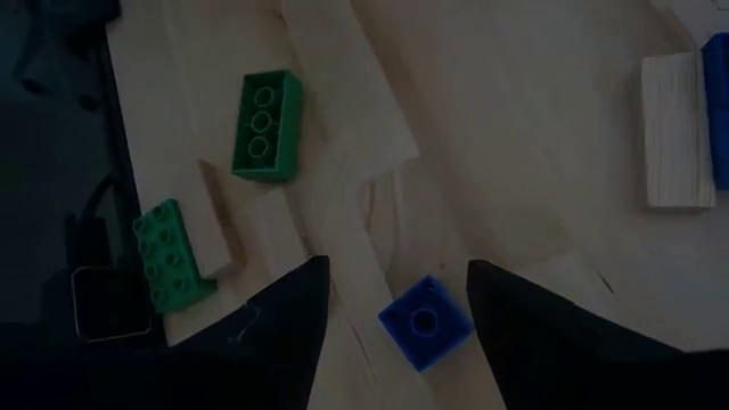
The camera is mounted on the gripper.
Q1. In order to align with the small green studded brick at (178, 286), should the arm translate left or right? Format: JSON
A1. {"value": "left"}

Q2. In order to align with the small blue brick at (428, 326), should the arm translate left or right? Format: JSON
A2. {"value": "right"}

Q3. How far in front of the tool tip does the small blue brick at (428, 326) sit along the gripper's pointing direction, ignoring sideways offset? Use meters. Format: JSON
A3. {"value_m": 0.047}

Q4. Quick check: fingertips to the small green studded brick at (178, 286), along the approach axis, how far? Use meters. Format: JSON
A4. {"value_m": 0.093}

